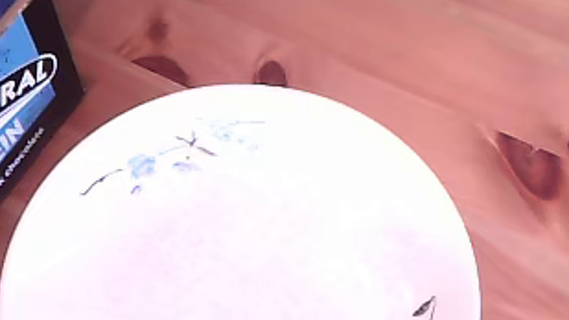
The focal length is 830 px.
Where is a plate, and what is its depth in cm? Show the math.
Location: (240, 251)
Edges: (0, 293), (477, 297)
Size in the image = √((477 - 0)² + (297 - 293)²) = 477 px
Physical size ≈ 19.3 cm
Depth = focal length · physical size / size in the image = 830 · 19.3 / 477 = 33.6 cm
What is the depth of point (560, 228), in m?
0.376
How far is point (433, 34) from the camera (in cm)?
42.0
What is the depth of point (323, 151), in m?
0.373
